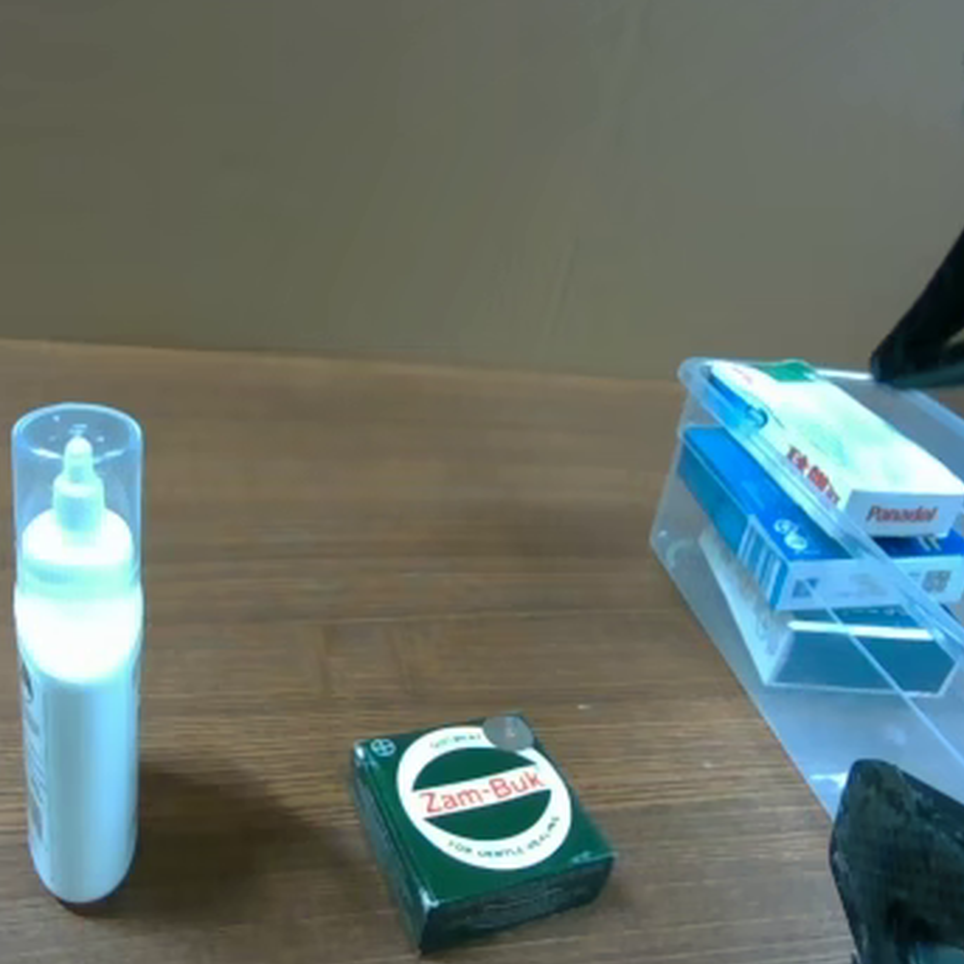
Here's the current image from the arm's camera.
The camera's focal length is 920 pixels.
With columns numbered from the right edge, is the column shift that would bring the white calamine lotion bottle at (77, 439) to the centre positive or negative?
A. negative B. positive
A
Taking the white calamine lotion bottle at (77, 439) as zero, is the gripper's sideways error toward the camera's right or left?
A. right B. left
A
